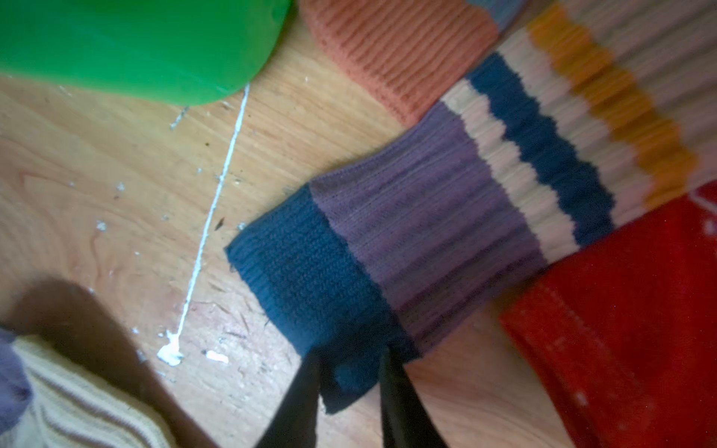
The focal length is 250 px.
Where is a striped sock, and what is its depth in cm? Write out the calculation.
Location: (571, 134)
Edge pixels: (447, 92), (552, 262)
Size in pixels = √((552 - 447)² + (262 - 92)²) = 200 px
Real size ≈ 6.4 cm
Distance from the camera = focal length × real size / size in pixels = 250 × 6.4 / 200 = 8.0 cm
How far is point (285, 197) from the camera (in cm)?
10.2
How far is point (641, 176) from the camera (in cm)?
7.7
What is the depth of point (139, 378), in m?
0.112
